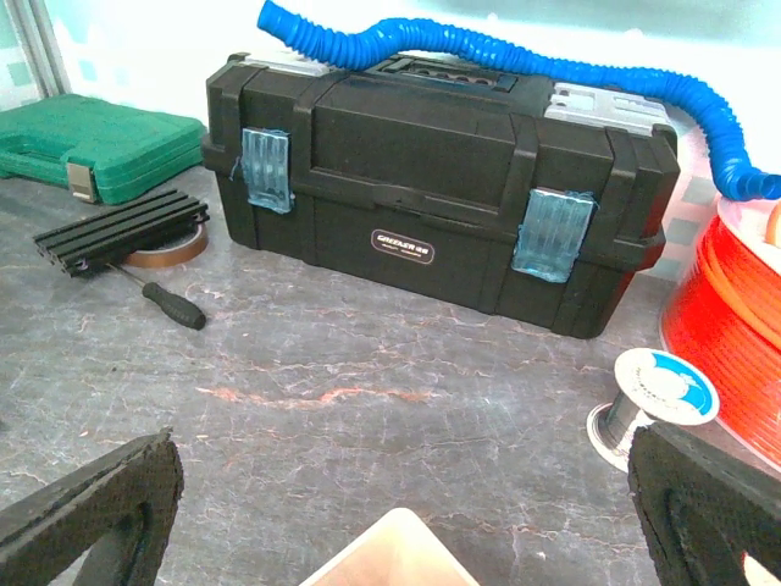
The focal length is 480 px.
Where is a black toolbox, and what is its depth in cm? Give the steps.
Pixel: (492, 192)
Opposite edges: (208, 134), (662, 228)
Span in the image = √((662 - 208)² + (228 - 134)²) = 464 px
Real span ≈ 39.0 cm
Depth = focal length × real span / span in the image = 480 × 39.0 / 464 = 40.3 cm
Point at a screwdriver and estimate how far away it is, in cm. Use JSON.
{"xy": [175, 305], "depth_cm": 40.4}
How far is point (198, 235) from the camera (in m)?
0.489
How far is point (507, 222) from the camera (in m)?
0.369
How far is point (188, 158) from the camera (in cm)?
63.6
